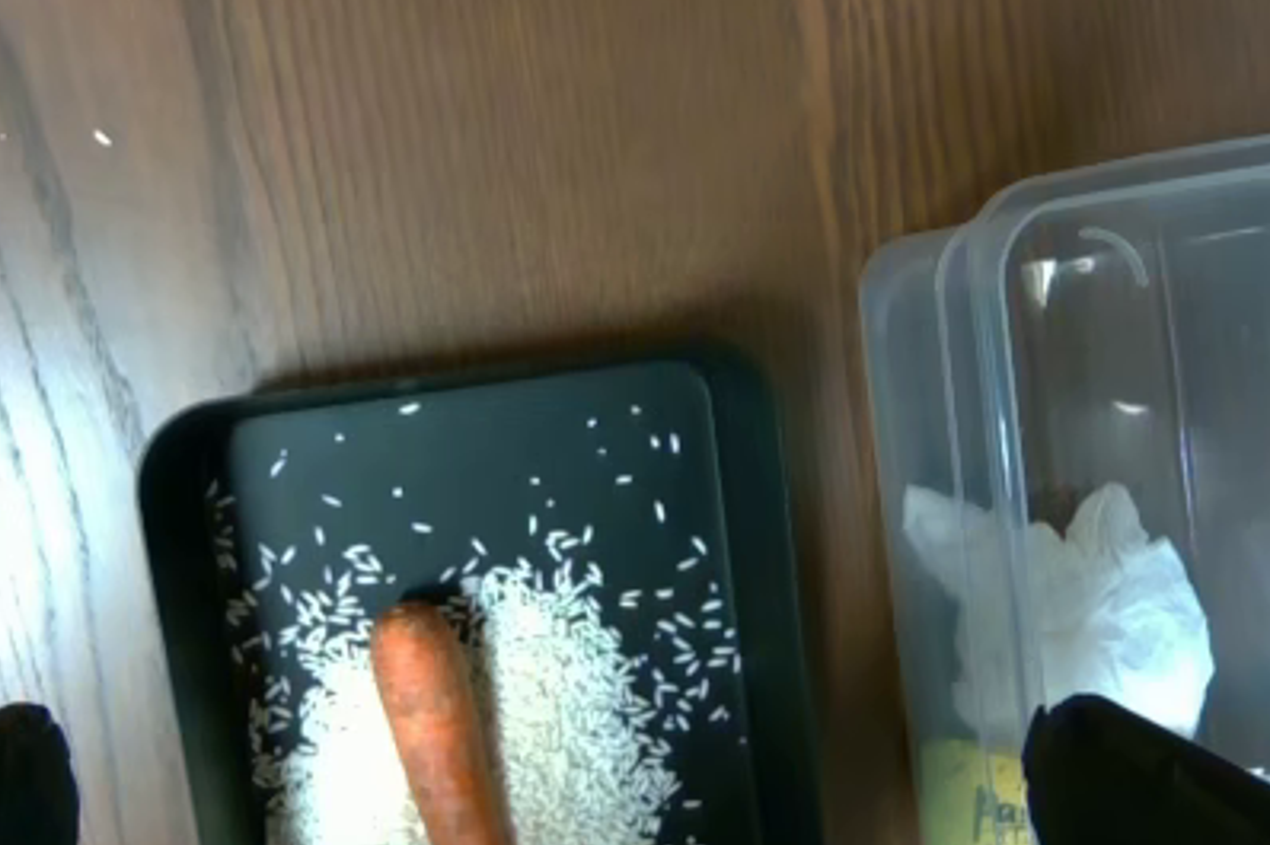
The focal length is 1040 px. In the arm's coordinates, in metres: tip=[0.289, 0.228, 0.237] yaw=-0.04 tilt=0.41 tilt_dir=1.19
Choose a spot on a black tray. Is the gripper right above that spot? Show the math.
Black tray: at (448, 441)
Spot straight below the gripper: (432, 438)
Gap right in the picture ≈ 0.005 m
Gap up in the picture ≈ -0.001 m
Picture right, in the arm's axes = (cos(yaw), sin(yaw)) = (cos(-0.04), sin(-0.04)) = (0.999, -0.040)
Picture up, in the arm's axes = (-sin(yaw), cos(yaw)) = (0.040, 0.999)
Move = gap right * picture right + gap up * picture up = 0.005 * (0.999, -0.040) + (-0.001) * (0.040, 0.999) = (0.005, -0.001) m
Target = tip + move = (0.289, 0.228) + (0.005, -0.001) = (0.294, 0.227) m
Length of the move = sqrt(0.005^2 + (-0.001)^2) = 0.005 m
Lined up (within 0.02 m)? 0.005 < 0.02, so yes
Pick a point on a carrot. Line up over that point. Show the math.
Carrot: at (419, 664)
Spot straight below the gripper: (432, 438)
Gap right in the picture ≈ -0.004 m
Gap up in the picture ≈ -0.066 m
Picture right, in the arm's axes = (cos(yaw), sin(yaw)) = (cos(-0.04), sin(-0.04)) = (0.999, -0.040)
Picture up, in the arm's axes = (-sin(yaw), cos(yaw)) = (0.040, 0.999)
Move = gap right * picture right + gap up * picture up = -0.004 * (0.999, -0.040) + (-0.066) * (0.040, 0.999) = (-0.007, -0.066) m
Target = tip + move = (0.289, 0.228) + (-0.007, -0.066) = (0.282, 0.162) m
Length of the move = sqrt((-0.007)^2 + (-0.066)^2) = 0.066 m
Lined up already (within 0.02 m)? 0.066 >= 0.02, so no
